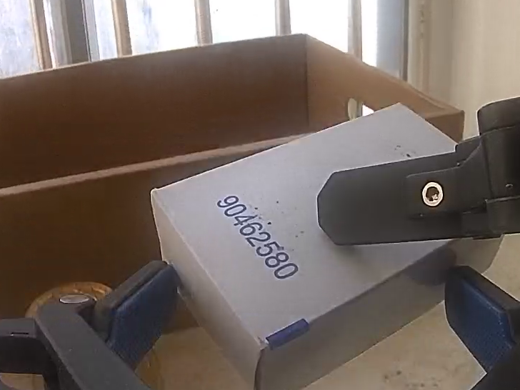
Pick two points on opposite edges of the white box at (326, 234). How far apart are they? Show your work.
Physical span ≈ 6.1 cm
Edges: (280, 145), (380, 339)
Span in pixels = √((380 − 280)² + (339 − 145)²) = 218 px
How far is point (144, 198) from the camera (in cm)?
28.0
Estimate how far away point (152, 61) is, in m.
0.52
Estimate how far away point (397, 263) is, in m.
0.13
